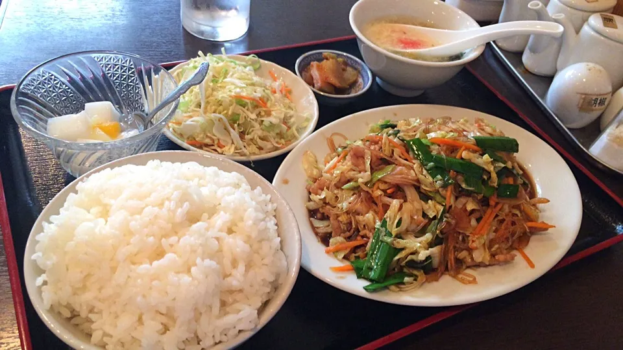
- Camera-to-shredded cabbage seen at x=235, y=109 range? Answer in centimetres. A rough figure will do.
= 55
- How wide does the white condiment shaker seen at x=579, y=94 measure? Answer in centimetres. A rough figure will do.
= 6
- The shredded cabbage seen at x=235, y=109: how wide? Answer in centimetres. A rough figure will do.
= 12
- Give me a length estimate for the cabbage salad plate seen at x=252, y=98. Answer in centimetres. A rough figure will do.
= 14
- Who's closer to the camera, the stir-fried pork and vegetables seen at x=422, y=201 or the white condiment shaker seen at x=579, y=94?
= stir-fried pork and vegetables
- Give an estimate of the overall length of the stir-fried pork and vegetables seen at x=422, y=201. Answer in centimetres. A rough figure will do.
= 20
